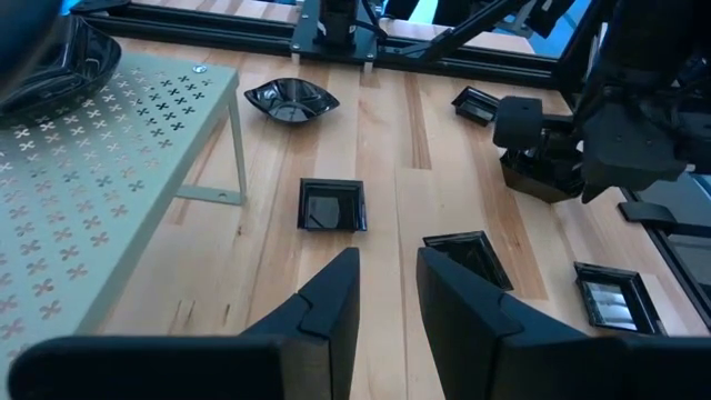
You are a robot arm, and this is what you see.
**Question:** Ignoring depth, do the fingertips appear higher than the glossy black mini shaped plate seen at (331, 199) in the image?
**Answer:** no

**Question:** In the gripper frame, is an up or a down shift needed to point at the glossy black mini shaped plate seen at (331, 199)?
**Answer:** down

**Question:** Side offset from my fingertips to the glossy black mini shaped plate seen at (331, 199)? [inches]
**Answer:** left by 1.4

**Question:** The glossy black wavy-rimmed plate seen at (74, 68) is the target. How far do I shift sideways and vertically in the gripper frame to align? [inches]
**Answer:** left by 6.5, up by 2.3

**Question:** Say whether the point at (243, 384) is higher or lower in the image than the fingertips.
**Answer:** lower

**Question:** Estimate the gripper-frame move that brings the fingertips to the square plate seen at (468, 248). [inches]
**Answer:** right by 3.6, down by 3.8, forward by 7.9

